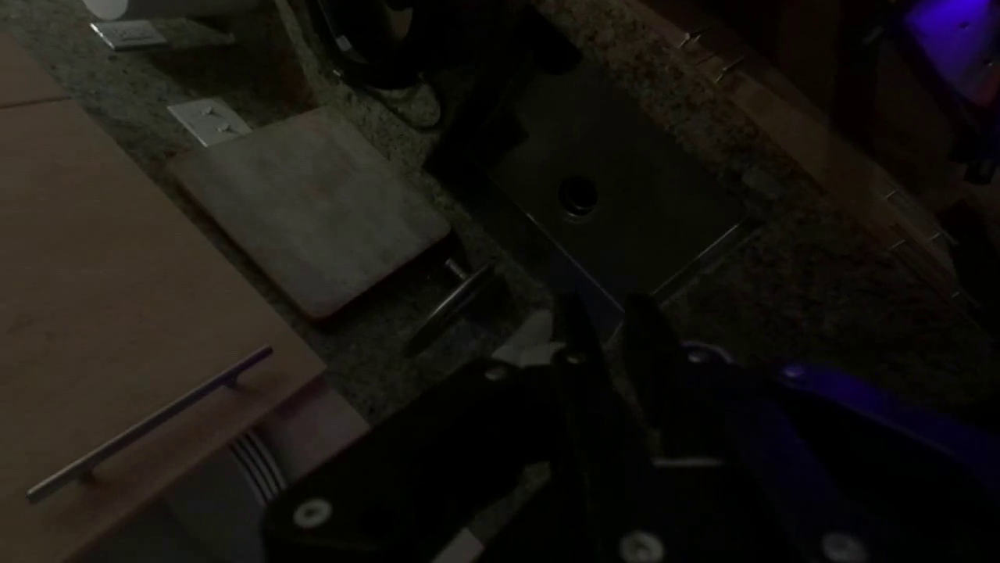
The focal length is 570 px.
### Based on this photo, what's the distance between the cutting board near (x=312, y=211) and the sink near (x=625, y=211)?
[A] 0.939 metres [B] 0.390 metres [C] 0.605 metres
C

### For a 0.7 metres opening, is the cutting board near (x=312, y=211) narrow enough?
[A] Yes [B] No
A

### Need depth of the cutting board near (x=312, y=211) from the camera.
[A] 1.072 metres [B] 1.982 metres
A

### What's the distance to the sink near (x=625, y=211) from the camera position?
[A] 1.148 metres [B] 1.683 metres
A

